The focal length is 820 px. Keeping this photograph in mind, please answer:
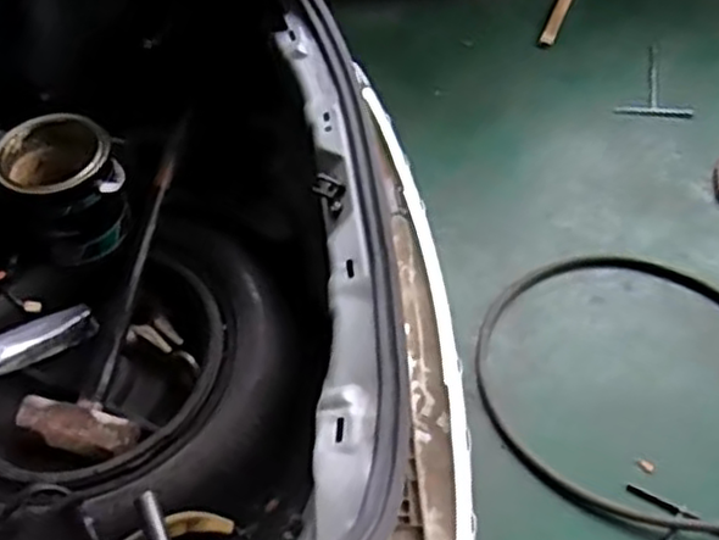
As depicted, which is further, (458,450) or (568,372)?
(568,372)

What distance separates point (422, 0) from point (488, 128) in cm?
59.6

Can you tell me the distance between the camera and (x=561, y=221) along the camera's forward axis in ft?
6.487

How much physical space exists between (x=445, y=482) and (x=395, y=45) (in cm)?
174.4

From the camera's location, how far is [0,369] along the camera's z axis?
3.817 feet

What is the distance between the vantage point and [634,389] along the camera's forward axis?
1606 millimetres

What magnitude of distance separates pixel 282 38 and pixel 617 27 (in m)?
1.561

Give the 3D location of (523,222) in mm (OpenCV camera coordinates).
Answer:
(388, -113, 1978)

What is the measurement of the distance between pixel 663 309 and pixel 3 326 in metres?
1.304

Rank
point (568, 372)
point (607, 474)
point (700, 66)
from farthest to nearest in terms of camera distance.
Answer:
point (700, 66) > point (568, 372) > point (607, 474)

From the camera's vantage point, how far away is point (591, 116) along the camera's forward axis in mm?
2241

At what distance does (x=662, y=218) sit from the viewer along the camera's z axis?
1944 mm

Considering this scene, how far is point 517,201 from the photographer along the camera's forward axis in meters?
2.021

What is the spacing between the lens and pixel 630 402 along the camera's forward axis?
1583 mm

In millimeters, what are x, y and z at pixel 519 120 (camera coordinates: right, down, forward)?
(431, -404, 2247)

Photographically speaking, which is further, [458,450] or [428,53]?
[428,53]

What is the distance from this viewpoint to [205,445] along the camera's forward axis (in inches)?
39.34

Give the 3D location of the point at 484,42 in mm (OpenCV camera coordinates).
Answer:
(370, -676, 2468)

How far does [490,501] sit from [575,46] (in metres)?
1.490

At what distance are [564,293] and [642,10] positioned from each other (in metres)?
1.161

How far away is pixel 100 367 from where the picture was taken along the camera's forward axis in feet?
3.647

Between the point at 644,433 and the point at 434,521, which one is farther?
the point at 644,433

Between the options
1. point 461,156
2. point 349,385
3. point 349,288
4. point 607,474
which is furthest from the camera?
point 461,156
